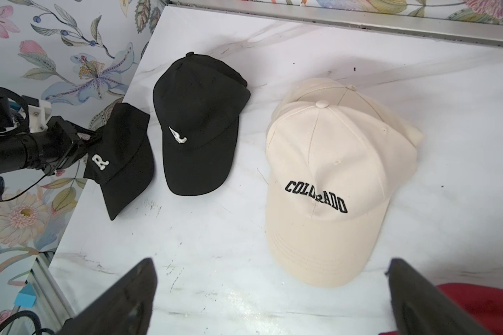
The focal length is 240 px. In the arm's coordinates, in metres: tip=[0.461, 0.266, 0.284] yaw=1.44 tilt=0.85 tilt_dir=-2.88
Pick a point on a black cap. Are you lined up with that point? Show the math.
Black cap: at (202, 96)
Spot straight below the gripper: (347, 237)
Error right in the picture: about -0.196 m
Error up in the picture: about 0.194 m
Picture right, in the arm's axes = (cos(yaw), sin(yaw)) = (cos(1.44), sin(1.44)) = (0.130, 0.991)
Picture up, in the arm's axes = (-sin(yaw), cos(yaw)) = (-0.991, 0.130)
Move = error right * picture right + error up * picture up = -0.196 * (0.130, 0.991) + 0.194 * (-0.991, 0.130) = (-0.218, -0.169) m
New position = tip + move = (0.461, 0.266) + (-0.218, -0.169) = (0.243, 0.097) m
Distance to move = sqrt((-0.218)^2 + (-0.169)^2) = 0.276 m
Lined up (within 0.02 m)? 0.276 >= 0.02, so no
